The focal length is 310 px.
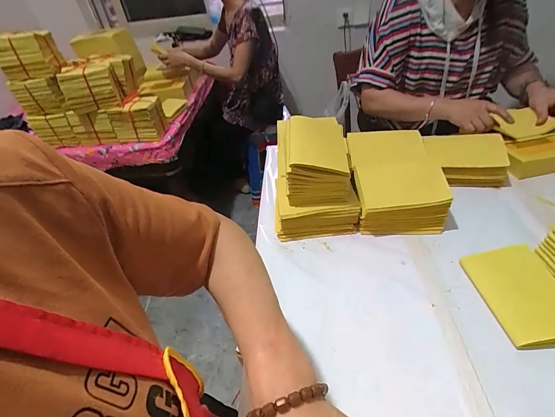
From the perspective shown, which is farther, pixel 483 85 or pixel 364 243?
pixel 483 85

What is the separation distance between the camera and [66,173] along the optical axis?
199 mm

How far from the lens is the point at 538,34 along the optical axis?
103.6cm

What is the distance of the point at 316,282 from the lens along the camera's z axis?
585 millimetres

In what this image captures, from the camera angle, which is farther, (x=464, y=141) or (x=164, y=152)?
(x=164, y=152)

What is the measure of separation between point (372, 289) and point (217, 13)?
1.754 metres

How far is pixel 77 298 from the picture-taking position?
18.3cm

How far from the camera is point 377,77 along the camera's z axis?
969mm

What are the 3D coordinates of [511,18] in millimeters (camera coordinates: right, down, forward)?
(698, -566, 936)

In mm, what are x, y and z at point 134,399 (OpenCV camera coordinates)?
(-81, 109, 179)

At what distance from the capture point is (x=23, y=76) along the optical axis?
1142 mm

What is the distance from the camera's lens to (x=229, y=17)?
152.1cm

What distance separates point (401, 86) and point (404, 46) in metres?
0.108

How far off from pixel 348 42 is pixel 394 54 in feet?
4.667

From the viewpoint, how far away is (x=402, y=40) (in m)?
0.906

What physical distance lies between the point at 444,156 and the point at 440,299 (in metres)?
0.355

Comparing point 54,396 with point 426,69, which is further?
point 426,69

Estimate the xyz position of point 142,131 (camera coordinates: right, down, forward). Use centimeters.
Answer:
(-52.6, -29.9, 122.2)

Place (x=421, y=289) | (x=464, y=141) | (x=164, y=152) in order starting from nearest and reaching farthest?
(x=421, y=289) < (x=464, y=141) < (x=164, y=152)

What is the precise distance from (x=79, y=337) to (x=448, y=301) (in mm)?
529

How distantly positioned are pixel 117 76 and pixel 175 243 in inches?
48.27

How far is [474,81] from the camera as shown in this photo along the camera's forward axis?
0.972 m

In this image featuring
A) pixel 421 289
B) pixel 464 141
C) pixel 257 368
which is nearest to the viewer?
pixel 257 368
